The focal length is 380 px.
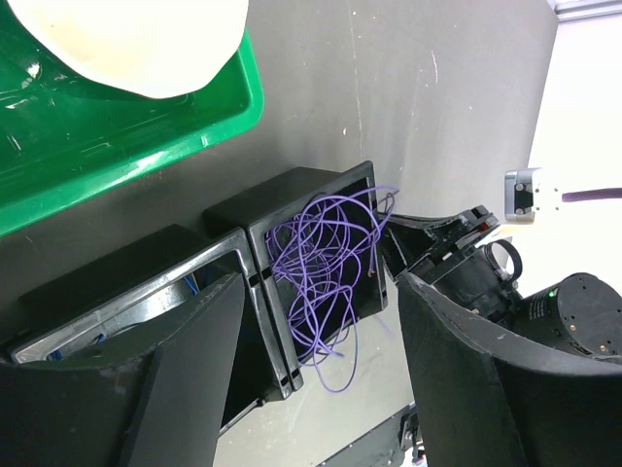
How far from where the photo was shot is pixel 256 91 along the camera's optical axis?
224mm

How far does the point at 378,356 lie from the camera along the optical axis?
518 millimetres

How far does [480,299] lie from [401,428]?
0.388 metres

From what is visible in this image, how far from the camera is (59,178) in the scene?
0.175 metres

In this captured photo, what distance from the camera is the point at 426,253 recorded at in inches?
14.05

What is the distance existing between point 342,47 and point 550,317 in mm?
284

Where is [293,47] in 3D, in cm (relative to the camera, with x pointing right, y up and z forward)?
(-1.8, 15.4, 31.2)

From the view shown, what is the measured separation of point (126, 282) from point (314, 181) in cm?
14.3

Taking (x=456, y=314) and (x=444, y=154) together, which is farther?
(x=444, y=154)

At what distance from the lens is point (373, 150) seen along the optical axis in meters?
0.414

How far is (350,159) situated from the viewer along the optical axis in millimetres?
391

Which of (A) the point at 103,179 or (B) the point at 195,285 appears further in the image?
(B) the point at 195,285

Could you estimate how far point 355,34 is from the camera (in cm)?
35.7

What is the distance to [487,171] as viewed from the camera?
644mm

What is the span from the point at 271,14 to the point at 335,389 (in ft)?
1.324

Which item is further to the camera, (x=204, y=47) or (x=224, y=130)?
(x=224, y=130)

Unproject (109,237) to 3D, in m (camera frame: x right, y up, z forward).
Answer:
(-0.133, -0.002, 0.243)
